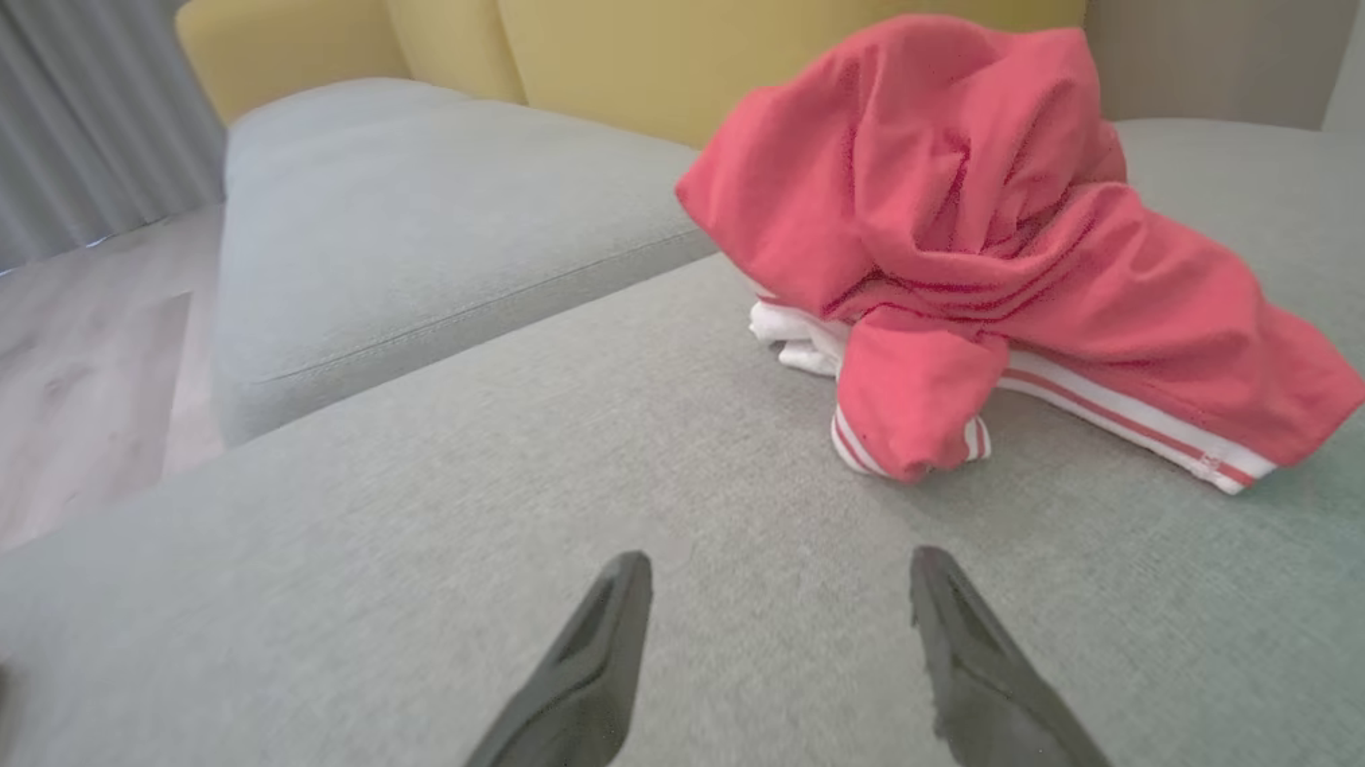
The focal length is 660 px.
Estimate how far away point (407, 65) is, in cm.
210.0
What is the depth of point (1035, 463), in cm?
22.3
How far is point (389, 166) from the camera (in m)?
0.82
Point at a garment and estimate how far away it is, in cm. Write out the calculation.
Position in the image: (991, 256)
Edges: (830, 435), (1134, 190)
Apparent span = sqrt((1134 - 830)^2 + (435 - 190)^2) = 390 px
Real span: about 12.0 cm
Depth = focal length * real span / apparent span = 660 * 12.0 / 390 = 20.3 cm
